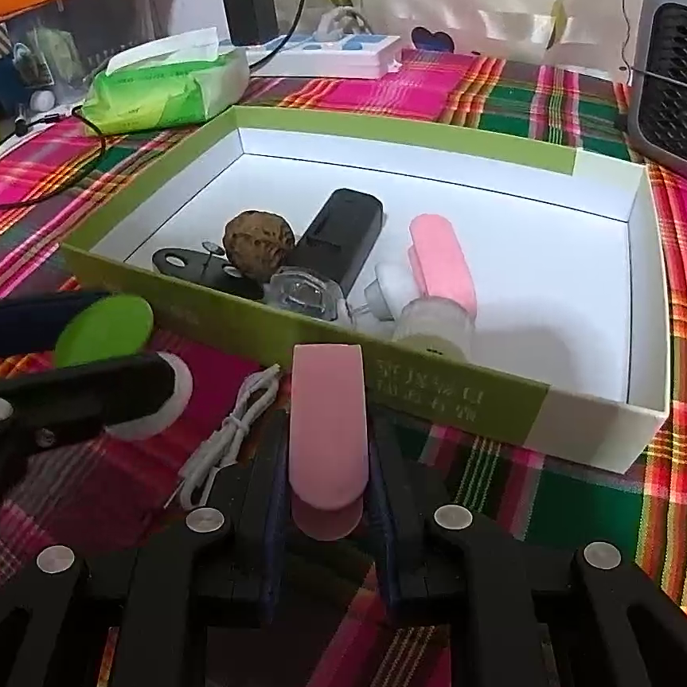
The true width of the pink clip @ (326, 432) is 17 mm.
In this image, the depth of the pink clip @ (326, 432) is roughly 107 mm.
